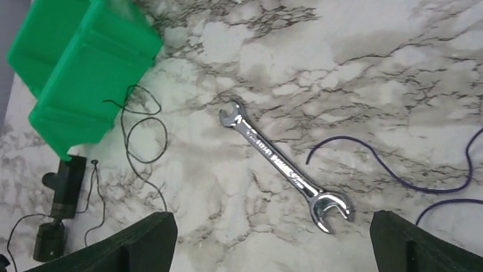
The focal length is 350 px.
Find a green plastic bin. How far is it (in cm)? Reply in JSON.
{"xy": [85, 45], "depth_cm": 31.0}
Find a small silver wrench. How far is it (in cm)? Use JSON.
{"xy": [321, 199], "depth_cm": 24.7}
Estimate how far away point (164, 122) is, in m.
0.352
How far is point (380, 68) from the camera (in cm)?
24.0
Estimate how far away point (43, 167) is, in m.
0.473
